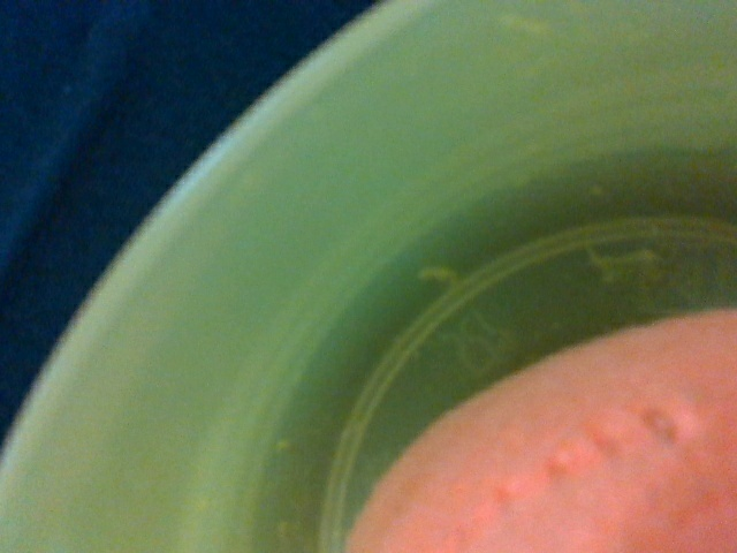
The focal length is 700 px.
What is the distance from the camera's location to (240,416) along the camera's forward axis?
0.07 metres

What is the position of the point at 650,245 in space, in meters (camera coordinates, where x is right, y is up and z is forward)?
(0.034, 0.004, 0.085)

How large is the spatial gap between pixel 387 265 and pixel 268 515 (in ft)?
0.10

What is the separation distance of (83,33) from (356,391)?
0.06 meters

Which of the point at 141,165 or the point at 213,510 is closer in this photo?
the point at 213,510

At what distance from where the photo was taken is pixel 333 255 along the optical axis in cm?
6.2

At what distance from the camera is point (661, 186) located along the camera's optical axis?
8.1 cm

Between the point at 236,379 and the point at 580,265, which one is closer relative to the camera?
the point at 236,379

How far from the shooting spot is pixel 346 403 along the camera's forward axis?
0.277ft

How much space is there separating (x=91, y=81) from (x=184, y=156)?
15 mm

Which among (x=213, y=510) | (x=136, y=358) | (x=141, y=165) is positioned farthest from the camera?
(x=141, y=165)

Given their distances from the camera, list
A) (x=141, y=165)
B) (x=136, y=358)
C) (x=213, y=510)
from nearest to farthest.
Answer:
(x=136, y=358) → (x=213, y=510) → (x=141, y=165)

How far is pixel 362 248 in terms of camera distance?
2.61 inches

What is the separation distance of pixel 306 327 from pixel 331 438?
2.1cm

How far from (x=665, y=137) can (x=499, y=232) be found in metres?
0.02

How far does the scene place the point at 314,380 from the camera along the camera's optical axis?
0.260 feet

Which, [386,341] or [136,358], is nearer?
[136,358]

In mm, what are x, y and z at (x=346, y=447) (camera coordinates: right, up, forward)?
(-3, -21, 86)

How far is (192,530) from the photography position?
64 millimetres

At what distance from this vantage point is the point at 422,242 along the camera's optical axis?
0.250ft

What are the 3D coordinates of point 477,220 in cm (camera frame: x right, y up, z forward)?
(1.2, 0.6, 7.8)

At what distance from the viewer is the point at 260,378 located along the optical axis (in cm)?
6.6
